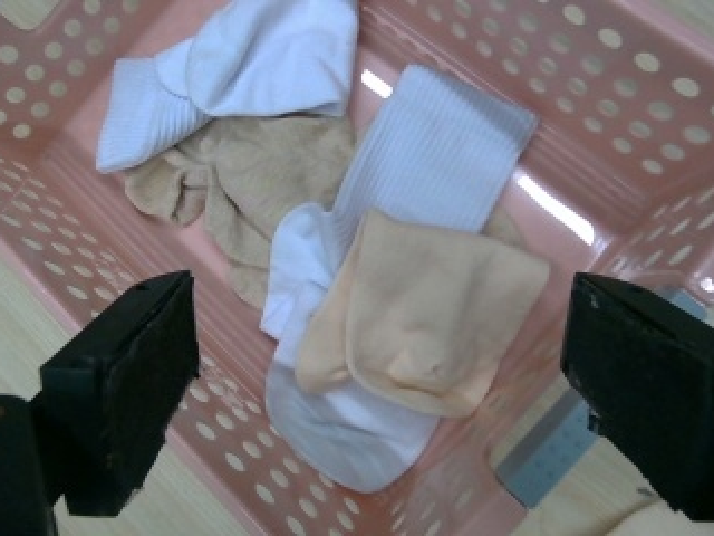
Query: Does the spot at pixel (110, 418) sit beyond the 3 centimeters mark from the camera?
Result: yes
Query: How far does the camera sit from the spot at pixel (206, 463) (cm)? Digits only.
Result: 15.6
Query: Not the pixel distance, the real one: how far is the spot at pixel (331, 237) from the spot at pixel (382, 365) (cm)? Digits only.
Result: 5.8
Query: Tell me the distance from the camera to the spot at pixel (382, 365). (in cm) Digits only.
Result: 20.4
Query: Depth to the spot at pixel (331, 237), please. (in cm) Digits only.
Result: 20.8
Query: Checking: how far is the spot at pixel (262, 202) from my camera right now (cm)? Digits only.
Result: 22.6
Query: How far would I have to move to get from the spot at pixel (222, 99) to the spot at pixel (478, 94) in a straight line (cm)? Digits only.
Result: 12.4
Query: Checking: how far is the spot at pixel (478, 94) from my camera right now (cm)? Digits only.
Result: 23.3
